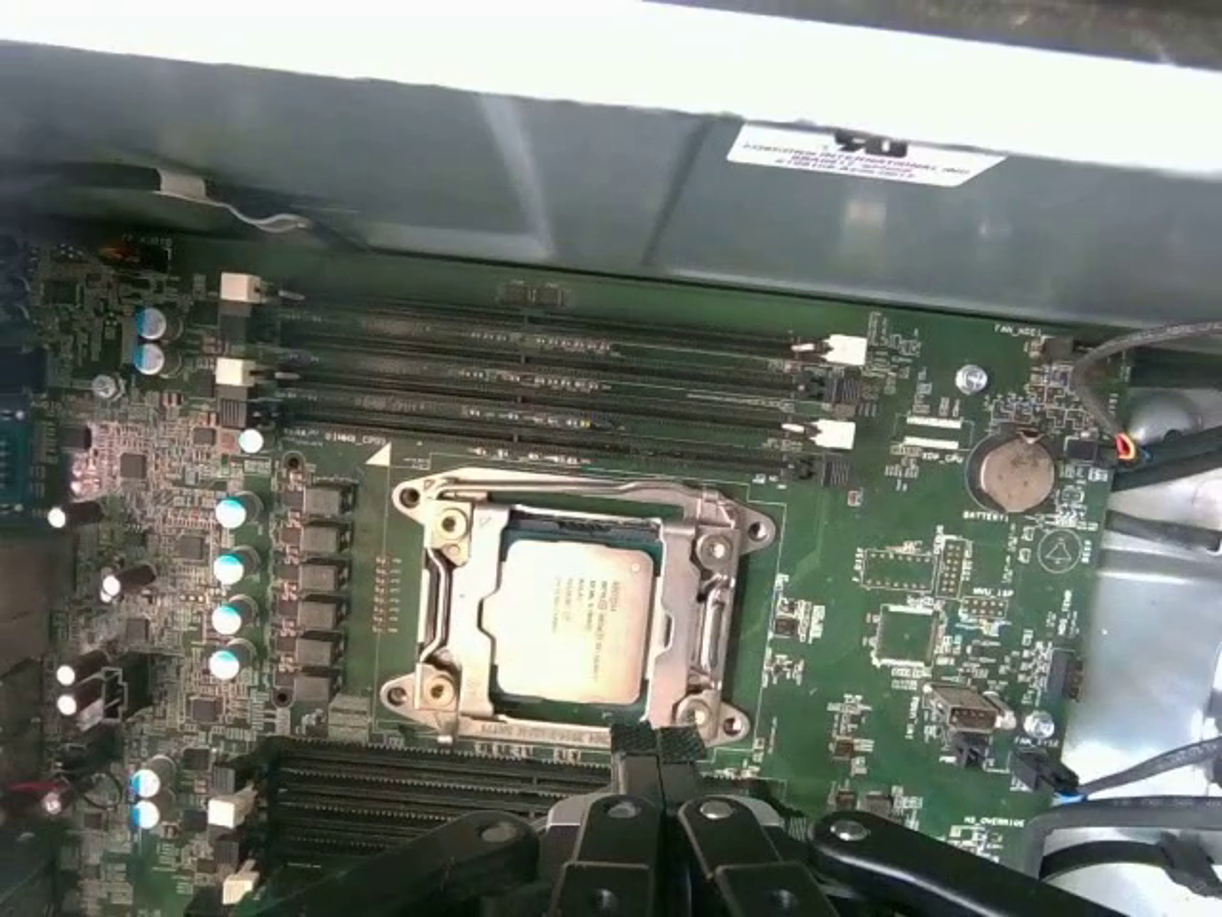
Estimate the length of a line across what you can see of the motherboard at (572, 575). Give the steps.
Physical size ≈ 28.7 cm
Edges: (73, 575), (1093, 575)
Size in pixels = 1093 - 73 = 1020 px
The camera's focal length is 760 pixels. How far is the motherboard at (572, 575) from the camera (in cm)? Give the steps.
Distance from the camera = focal length × physical size / size in pixels = 760 × 28.7 / 1020 = 21.4 cm
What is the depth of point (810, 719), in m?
0.22
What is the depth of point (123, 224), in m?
0.19
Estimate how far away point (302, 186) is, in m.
0.15
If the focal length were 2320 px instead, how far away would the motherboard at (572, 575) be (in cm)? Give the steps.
Distance from the camera = focal length × physical size / size in pixels = 2320 × 28.7 / 1020 = 65.3 cm
